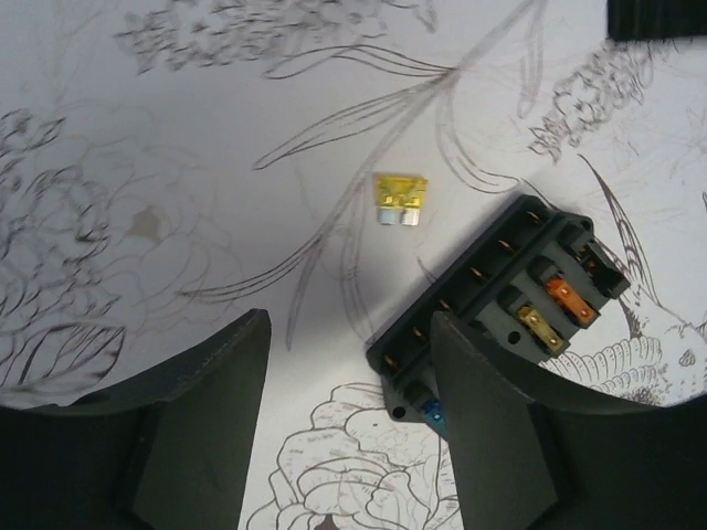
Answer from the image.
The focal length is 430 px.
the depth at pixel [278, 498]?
188 millimetres.
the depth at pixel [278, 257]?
167 millimetres.
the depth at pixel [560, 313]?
153 millimetres.
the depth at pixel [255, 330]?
128 millimetres.
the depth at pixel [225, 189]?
160 millimetres.
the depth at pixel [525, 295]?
148 millimetres.
